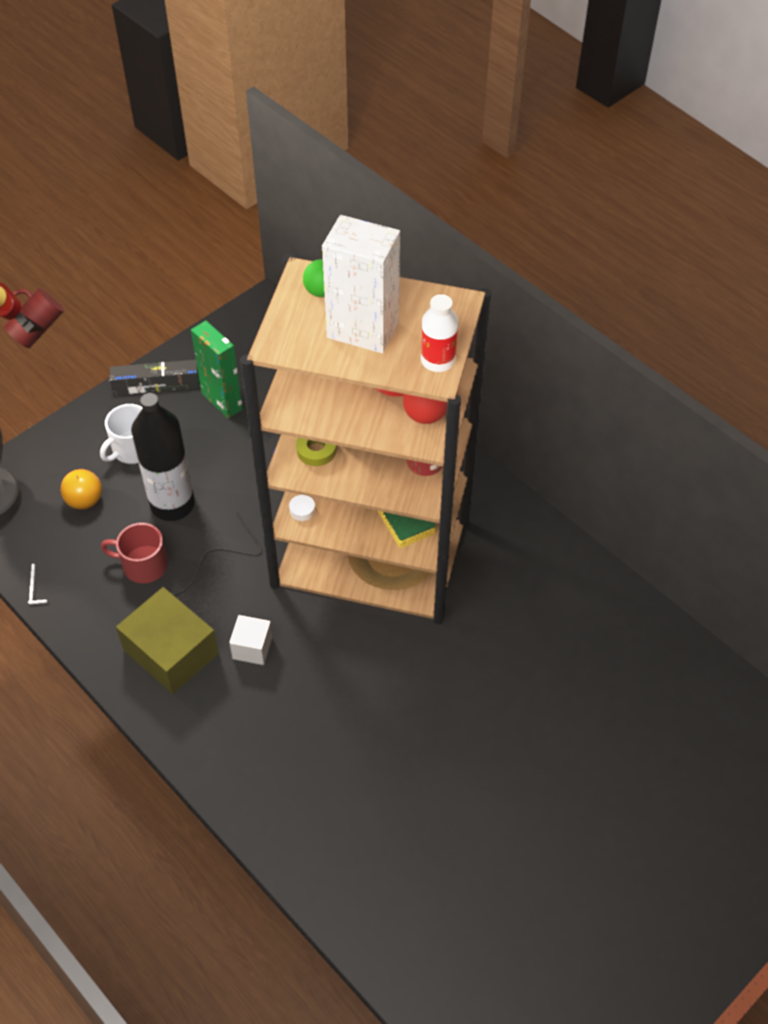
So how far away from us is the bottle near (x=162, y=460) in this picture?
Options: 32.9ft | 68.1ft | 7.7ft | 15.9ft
7.7ft
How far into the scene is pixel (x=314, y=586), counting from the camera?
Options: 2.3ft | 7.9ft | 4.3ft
7.9ft
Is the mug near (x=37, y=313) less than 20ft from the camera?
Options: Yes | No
Yes
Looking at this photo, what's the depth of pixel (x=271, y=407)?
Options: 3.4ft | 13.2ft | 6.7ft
6.7ft
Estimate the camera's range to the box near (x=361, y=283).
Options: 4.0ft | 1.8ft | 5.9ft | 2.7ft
5.9ft
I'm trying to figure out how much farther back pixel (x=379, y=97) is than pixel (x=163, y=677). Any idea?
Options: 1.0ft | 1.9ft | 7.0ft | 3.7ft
7.0ft
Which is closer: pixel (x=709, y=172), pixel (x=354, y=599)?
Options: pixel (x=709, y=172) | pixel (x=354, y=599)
pixel (x=354, y=599)
